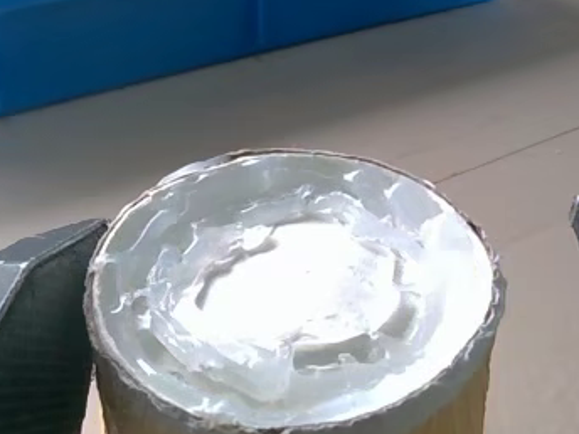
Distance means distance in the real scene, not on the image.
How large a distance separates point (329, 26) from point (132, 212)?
274 mm

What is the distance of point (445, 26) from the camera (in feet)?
1.191

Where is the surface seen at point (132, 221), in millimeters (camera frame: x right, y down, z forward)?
(-21, 1, 88)

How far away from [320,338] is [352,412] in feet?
0.034

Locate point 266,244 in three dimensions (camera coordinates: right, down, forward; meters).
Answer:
(-0.003, 0.004, 0.090)

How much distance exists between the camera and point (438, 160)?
25.3 centimetres

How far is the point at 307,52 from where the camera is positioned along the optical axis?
33.3cm

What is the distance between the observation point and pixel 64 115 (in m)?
0.281

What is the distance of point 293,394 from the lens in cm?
6.9

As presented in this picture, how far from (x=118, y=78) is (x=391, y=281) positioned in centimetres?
23.8

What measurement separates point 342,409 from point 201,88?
25.0 centimetres

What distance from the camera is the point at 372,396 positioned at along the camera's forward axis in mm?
70

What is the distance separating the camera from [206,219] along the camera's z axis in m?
0.091

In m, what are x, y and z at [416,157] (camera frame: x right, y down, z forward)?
(0.049, -0.023, 0.255)

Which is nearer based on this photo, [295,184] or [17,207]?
[295,184]

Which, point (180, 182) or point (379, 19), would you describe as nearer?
point (180, 182)

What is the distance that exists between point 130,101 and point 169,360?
0.234 m

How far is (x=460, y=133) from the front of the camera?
0.269 metres

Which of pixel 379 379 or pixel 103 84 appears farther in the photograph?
pixel 103 84

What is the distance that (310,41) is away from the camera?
34.5cm

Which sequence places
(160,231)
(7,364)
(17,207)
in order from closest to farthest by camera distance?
1. (7,364)
2. (160,231)
3. (17,207)

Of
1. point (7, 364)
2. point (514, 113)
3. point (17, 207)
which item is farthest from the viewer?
point (514, 113)

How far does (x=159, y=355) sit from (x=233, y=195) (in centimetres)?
2.9
